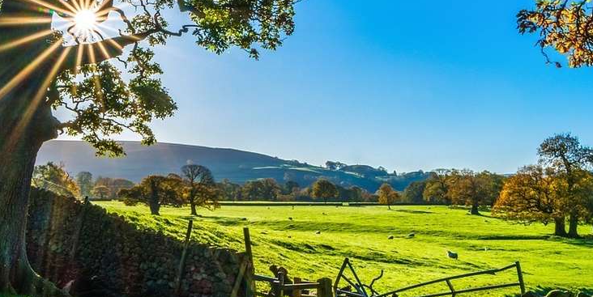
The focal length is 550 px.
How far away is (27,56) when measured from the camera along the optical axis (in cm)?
1283

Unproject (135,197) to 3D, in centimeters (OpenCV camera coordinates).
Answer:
(-1630, 495, 5774)

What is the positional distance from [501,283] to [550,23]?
23894 mm

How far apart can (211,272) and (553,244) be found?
153ft

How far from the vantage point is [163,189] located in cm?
5526

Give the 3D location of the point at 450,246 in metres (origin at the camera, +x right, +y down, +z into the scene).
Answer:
(13.86, 8.66, 48.69)

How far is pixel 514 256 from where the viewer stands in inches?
1688

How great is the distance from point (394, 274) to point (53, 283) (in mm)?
19993

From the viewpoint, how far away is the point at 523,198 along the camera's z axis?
6037 cm

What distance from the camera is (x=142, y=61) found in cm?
1673

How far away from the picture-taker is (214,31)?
53.1 ft

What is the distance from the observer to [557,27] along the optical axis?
977 cm

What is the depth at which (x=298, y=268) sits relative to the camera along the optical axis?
26.0 m

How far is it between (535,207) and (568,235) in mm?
4386

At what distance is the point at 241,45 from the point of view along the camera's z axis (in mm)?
17291

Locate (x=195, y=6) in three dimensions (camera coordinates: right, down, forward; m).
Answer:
(-2.99, -4.32, 16.65)
